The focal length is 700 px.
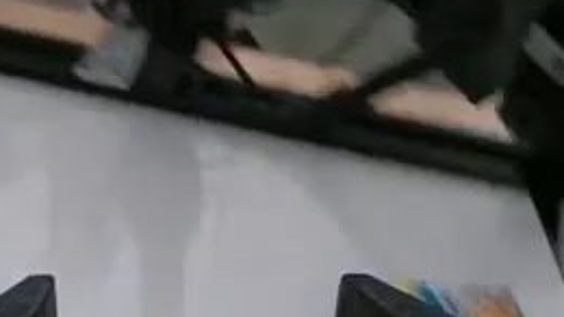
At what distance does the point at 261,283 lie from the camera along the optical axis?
1.673 feet

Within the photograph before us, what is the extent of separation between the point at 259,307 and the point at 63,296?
13.4cm

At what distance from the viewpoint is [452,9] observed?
316 millimetres

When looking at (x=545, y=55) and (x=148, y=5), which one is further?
(x=148, y=5)

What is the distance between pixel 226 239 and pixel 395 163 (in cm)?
21.8

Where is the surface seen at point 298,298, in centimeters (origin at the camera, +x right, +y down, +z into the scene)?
(1.0, 9.9, 50.7)

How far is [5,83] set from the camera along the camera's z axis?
0.647m

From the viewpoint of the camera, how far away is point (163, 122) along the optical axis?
65.5 centimetres

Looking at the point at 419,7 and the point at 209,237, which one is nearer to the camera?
the point at 419,7

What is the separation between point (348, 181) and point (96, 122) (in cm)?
23.2

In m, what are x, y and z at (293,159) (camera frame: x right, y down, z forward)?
(0.008, 0.002, 0.658)

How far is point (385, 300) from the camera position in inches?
3.89

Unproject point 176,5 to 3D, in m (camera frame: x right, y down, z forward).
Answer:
(-0.095, -0.137, 0.630)

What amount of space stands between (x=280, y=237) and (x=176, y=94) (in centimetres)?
19.3

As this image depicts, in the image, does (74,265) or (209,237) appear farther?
(209,237)

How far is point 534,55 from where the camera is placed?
33.3cm

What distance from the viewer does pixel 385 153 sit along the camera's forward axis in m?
0.693

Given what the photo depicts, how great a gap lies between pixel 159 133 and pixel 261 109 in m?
0.103

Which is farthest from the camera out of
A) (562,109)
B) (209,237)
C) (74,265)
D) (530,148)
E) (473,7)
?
(530,148)

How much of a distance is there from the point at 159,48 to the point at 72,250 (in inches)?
9.85

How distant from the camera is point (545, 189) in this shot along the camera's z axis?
683 millimetres

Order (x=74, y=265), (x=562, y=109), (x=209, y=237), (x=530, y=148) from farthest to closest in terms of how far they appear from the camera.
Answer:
(x=530, y=148) > (x=209, y=237) > (x=74, y=265) > (x=562, y=109)

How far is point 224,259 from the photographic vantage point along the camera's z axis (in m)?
0.520
